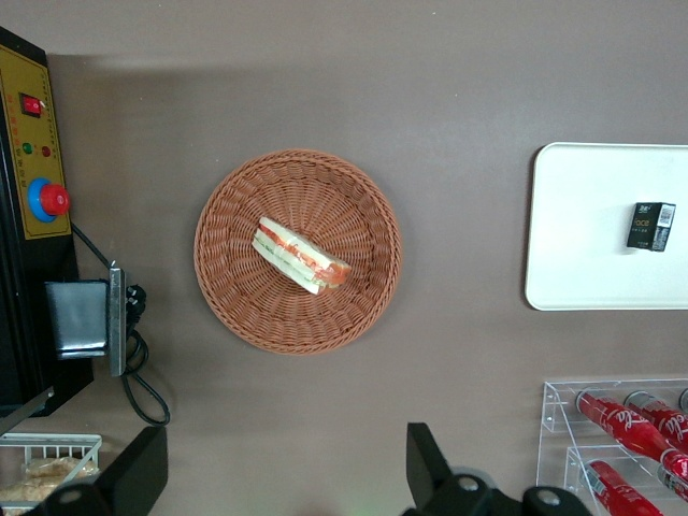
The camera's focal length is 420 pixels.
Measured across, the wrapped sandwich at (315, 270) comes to 5 centimetres.
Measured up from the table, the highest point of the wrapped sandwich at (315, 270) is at 13 centimetres.
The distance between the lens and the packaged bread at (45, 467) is 63 centimetres.
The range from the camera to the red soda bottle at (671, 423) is 63 centimetres.
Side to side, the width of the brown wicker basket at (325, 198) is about 29 centimetres.
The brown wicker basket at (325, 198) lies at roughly 62 centimetres from the camera.
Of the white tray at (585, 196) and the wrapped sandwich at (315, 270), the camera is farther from the white tray.
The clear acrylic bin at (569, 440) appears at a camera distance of 72 centimetres.
